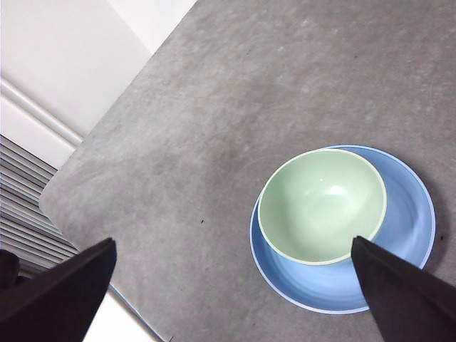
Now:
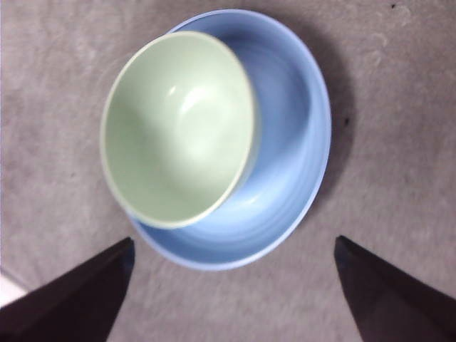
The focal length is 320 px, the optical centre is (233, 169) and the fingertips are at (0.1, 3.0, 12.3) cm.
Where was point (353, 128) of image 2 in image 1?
[446, 243]
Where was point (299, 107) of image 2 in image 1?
[407, 220]
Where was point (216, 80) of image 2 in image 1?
[352, 184]
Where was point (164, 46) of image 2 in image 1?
[324, 153]
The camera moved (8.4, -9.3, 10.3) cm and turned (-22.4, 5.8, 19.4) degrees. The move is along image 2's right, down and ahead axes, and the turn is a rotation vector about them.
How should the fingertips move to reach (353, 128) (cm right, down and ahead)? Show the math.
Same point in image 1: (446, 243)
Lens distortion: small
With the camera's turn undone = (446, 243) rotated by (22.4, -5.8, -19.4) degrees = (399, 50)
Shift in y = 50 − 128 = -78 px
Pixels from centre = 50 − 169 = -119 px
Depth = (focal length × move down − pixels from centre × move ahead) ÷ shift = (320 × (-9.3) − (-119) × 10.3) ÷ (-78) = (-2976 − (-1225.7)) ÷ (-78) = -1750.3 ÷ (-78) = 22.4 cm
Right of the camera = (x − centre x) × depth ÷ focal length = (353 − 233) × 22.4 ÷ 320 = 8.4 cm
Down from the camera = (y − centre y) × depth ÷ focal length = (128 − 169) × 22.4 ÷ 320 = -2.9 cm
Offset = (right, down, depth) − fingertips = (8.4, -2.9, 22.4) − (0.1, 3.0, 12.3) = (8.3, -5.9, 10.1) cm
If I closed now, would that point be between the fingertips? no
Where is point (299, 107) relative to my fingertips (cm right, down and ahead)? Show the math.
Same point in image 1: (407, 220)
Lens distortion: small
With the camera's turn undone = (407, 220) rotated by (22.4, -5.8, -19.4) degrees = (360, 40)
Shift in y = 40 − 107 = -67 px
Pixels from centre = 40 − 169 = -129 px
Depth = (focal length × move down − pixels from centre × move ahead) ÷ shift = (320 × (-9.3) − (-129) × 10.3) ÷ (-67) = (-2976 − (-1328.7)) ÷ (-67) = -1647.3 ÷ (-67) = 24.6 cm
Right of the camera = (x − centre x) × depth ÷ focal length = (299 − 233) × 24.6 ÷ 320 = 5.1 cm
Down from the camera = (y − centre y) × depth ÷ focal length = (107 − 169) × 24.6 ÷ 320 = -4.8 cm
Offset = (right, down, depth) − fingertips = (5.1, -4.8, 24.6) − (0.1, 3.0, 12.3) = (5.0, -7.8, 12.3) cm
If I closed now, would that point be between the fingertips? no
